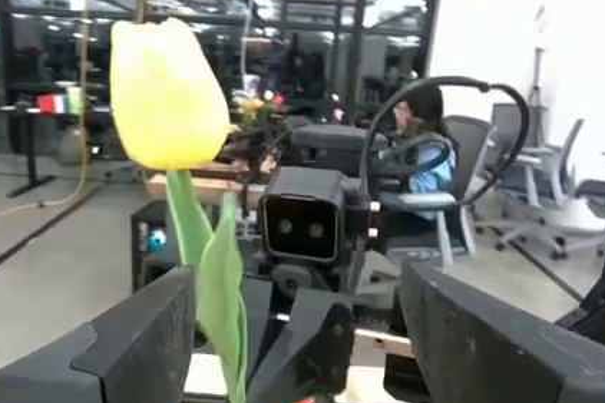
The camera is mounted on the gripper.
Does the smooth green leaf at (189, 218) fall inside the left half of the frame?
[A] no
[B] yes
B

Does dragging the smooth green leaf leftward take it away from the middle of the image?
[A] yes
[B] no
A

